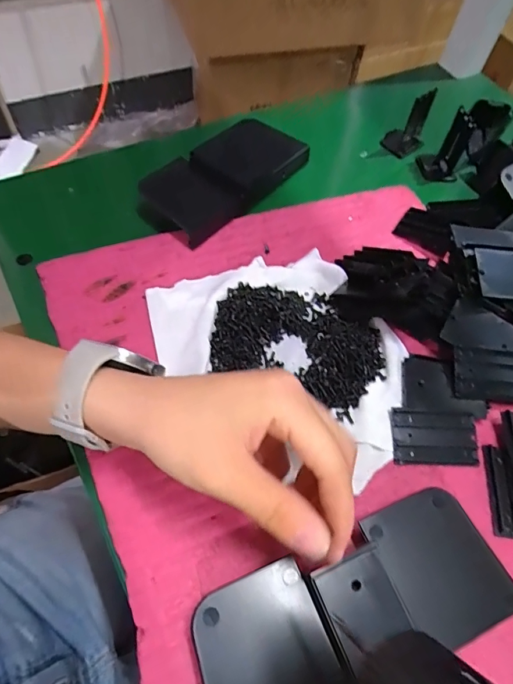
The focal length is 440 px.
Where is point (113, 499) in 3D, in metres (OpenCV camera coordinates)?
(-0.083, 0.091, 0.254)

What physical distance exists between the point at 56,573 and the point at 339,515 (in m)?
0.339

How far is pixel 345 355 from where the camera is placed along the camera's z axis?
299mm

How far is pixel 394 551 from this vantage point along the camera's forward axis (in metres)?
0.235

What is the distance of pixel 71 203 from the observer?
1.302ft

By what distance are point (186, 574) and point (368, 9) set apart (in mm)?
1374

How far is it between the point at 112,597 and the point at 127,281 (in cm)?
31.6

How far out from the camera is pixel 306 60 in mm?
1134

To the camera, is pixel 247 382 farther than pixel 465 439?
No

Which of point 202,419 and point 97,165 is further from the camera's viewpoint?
point 97,165

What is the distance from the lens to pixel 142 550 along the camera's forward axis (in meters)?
0.239

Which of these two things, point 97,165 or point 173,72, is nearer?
point 97,165

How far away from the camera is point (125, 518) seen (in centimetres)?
24.9

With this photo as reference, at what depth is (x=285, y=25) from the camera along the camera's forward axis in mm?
1072

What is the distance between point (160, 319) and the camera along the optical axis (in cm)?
31.2

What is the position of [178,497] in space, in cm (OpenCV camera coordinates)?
(-4.6, 9.1, 25.8)

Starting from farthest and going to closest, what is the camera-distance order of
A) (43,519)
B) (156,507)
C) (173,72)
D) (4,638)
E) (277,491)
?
1. (173,72)
2. (43,519)
3. (4,638)
4. (156,507)
5. (277,491)

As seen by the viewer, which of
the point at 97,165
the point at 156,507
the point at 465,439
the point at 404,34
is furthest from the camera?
the point at 404,34

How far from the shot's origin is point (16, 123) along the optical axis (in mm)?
1372

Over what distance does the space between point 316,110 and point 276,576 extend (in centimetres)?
45.5

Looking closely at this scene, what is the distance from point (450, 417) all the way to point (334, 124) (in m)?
0.357

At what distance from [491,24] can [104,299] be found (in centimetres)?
50.9

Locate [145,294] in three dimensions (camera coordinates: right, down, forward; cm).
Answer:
(-8.1, -3.5, 32.0)
